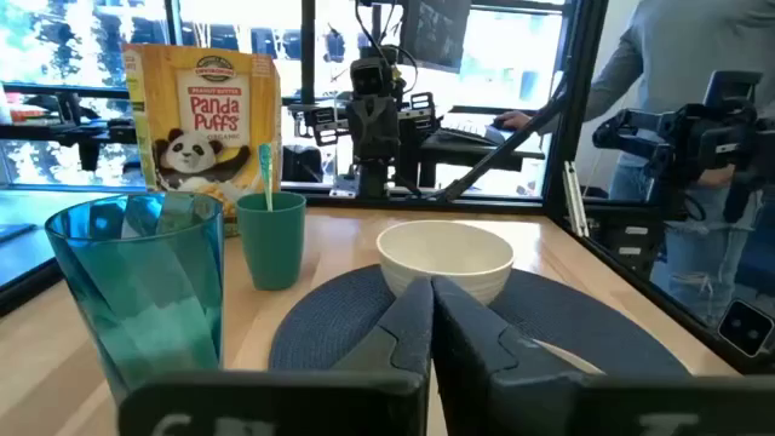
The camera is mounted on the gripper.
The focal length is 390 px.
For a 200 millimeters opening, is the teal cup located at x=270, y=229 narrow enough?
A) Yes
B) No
A) Yes
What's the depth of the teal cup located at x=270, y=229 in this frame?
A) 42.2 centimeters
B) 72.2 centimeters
A) 42.2 centimeters
